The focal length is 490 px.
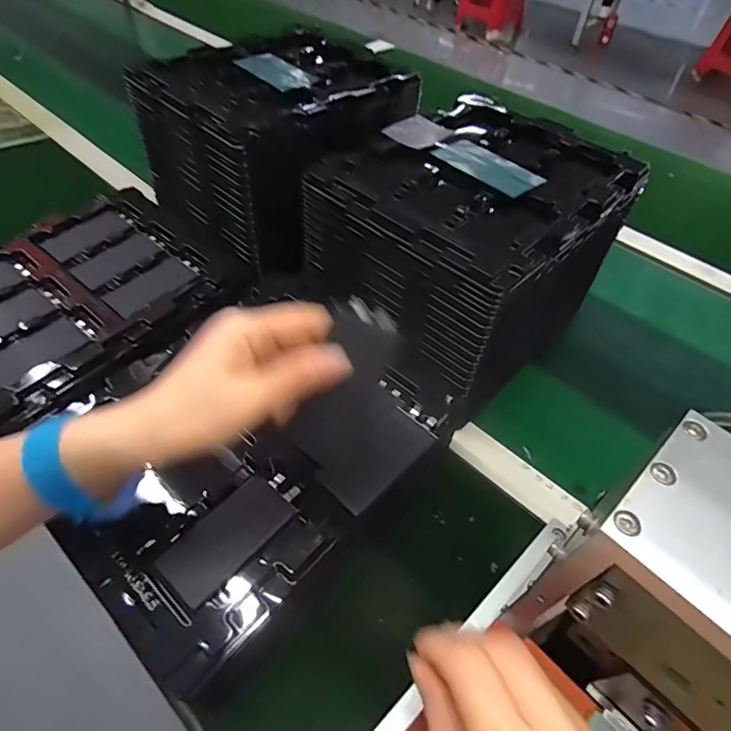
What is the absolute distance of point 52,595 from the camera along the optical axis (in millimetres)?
717

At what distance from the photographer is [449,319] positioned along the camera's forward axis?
40.3 cm

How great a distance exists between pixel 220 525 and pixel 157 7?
1.444 metres

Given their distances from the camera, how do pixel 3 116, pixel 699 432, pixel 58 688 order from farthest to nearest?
1. pixel 3 116
2. pixel 58 688
3. pixel 699 432

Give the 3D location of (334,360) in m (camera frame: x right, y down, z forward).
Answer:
(-0.018, -0.003, 0.274)

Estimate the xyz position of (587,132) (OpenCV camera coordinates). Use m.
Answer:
(0.434, -0.456, 0.950)

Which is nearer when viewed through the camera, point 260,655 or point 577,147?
point 260,655

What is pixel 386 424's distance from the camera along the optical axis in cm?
36.6

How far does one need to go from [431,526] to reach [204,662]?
21.2 centimetres

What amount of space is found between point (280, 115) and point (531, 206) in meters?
0.264

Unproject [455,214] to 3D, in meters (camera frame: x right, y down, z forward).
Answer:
(0.075, -0.127, 0.408)

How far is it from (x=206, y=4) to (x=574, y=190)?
1386 millimetres

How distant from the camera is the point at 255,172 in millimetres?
490

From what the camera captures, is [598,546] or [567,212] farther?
[567,212]

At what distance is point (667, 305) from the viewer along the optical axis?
0.612 m

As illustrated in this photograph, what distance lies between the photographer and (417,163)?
46.0 cm

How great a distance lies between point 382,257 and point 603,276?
0.367m

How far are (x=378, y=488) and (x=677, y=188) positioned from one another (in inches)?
31.85

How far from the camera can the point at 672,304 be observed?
0.608m

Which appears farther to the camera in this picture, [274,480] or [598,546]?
[274,480]

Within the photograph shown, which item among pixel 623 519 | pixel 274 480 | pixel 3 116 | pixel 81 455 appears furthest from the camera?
pixel 3 116

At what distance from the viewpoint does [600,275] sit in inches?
25.05

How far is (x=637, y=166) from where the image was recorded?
18.25 inches
